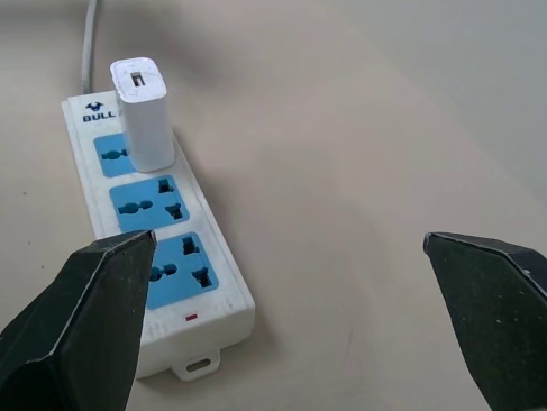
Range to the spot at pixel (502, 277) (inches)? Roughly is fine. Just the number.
3
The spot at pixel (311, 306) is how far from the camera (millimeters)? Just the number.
229
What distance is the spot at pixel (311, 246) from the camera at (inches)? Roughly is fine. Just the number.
10
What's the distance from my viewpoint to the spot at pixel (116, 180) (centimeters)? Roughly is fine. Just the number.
22
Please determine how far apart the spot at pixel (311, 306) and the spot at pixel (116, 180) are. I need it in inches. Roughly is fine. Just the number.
5
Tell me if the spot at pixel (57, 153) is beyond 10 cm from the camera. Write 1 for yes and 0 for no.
1
